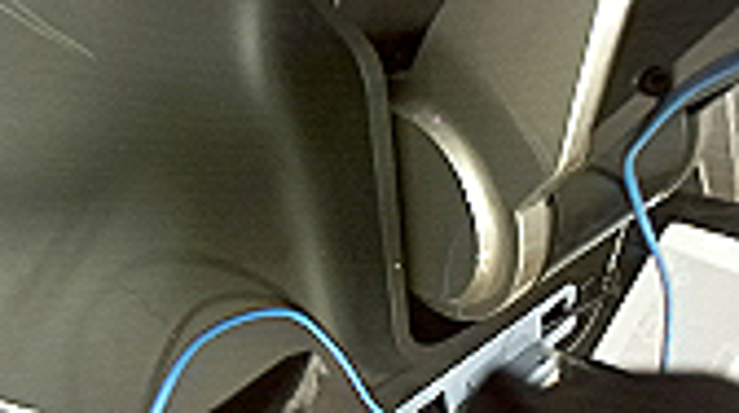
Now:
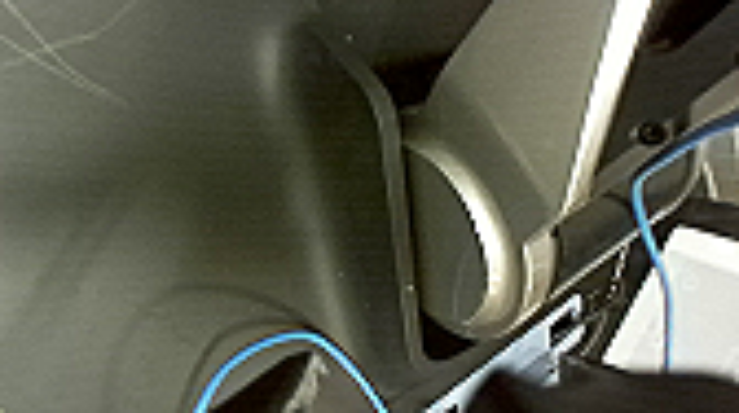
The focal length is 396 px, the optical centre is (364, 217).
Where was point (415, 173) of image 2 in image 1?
[403, 141]
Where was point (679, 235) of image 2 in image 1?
[673, 230]
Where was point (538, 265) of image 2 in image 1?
[532, 239]
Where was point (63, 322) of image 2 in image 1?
[22, 290]
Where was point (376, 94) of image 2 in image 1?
[362, 52]
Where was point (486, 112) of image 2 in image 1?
[479, 71]
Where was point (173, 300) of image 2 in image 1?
[145, 271]
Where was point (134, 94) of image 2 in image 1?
[101, 44]
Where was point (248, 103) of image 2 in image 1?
[228, 62]
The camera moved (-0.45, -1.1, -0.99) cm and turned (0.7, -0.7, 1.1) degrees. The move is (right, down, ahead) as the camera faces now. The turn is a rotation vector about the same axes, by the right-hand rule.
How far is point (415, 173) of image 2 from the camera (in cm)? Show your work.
Same point in image 1: (403, 141)
Lens distortion: small
Corrected for the turn = (403, 141) rotated by (-0.7, 0.7, -1.1) degrees = (406, 145)
Disparity in y = 145 − 173 = -28 px
Pixels from centre = 145 − 217 = -72 px
Depth = (focal length × move down − pixels from centre × move ahead) ÷ disparity = (396 × (-1.1) − (-72) × (-0.99)) ÷ (-28) = (-435.6 − 71.28) ÷ (-28) = -506.88 ÷ (-28) = 18.1 cm
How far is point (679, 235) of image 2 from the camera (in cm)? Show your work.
Same point in image 1: (673, 230)
Lens distortion: small
Corrected for the turn = (673, 230) rotated by (-0.7, 0.7, -1.1) degrees = (681, 229)
Disparity in y = 229 − 235 = -6 px, too small to triangulate
Estimated depth ≈ 78.4 cm
